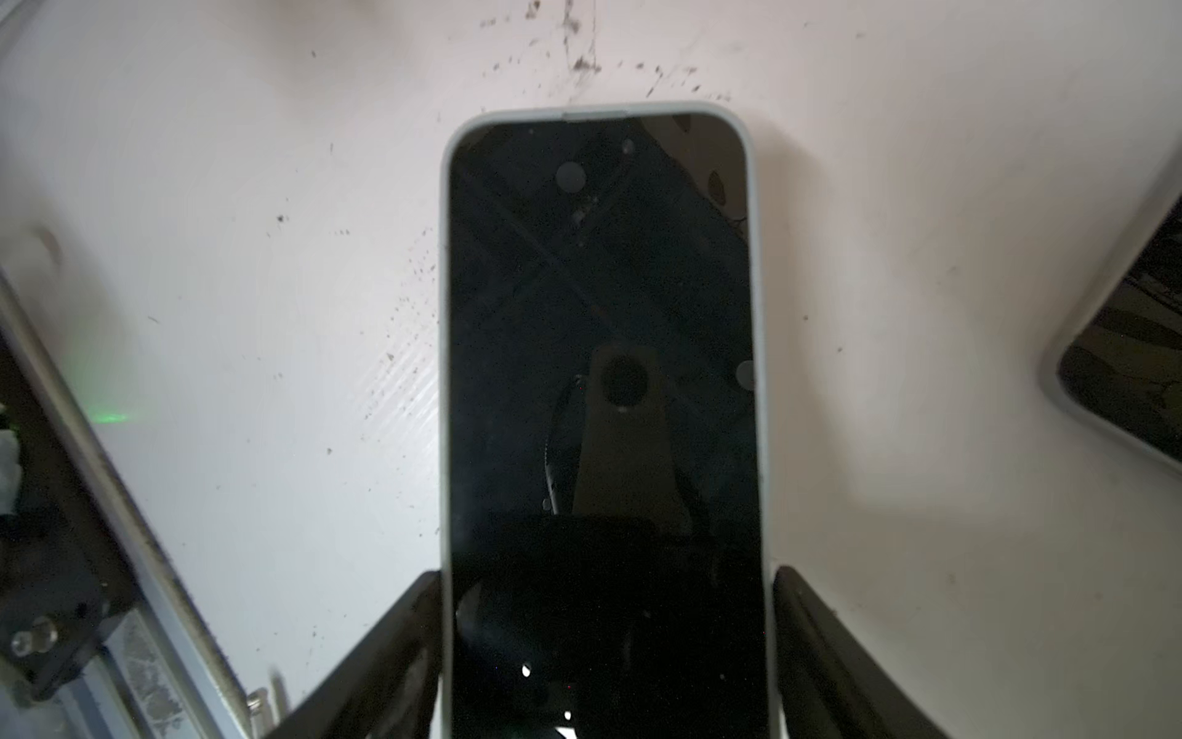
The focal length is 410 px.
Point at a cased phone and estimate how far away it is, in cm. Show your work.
Position in the image: (604, 383)
Opposite edges: (444, 430), (763, 419)
Span in pixels = √((763 - 444)² + (430 - 419)²) = 319 px
Actual span ≈ 7.1 cm
Depth = focal length · actual span / span in pixels = 410 · 7.1 / 319 = 9.1 cm
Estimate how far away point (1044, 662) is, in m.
0.113
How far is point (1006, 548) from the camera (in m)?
0.116
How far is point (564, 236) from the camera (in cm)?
9.4
